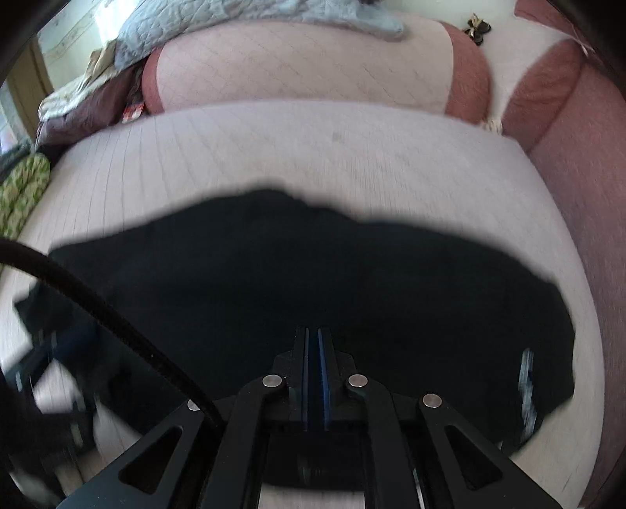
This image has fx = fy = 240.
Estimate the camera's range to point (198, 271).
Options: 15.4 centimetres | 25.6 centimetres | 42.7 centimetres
15.4 centimetres
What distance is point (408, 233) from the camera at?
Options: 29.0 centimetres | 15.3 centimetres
15.3 centimetres
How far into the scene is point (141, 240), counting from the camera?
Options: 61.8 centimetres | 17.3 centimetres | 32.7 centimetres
17.3 centimetres
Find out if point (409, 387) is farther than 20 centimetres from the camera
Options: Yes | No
No
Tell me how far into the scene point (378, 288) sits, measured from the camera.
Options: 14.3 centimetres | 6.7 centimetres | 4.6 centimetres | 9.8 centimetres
14.3 centimetres
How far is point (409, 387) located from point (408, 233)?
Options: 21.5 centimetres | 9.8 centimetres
9.8 centimetres
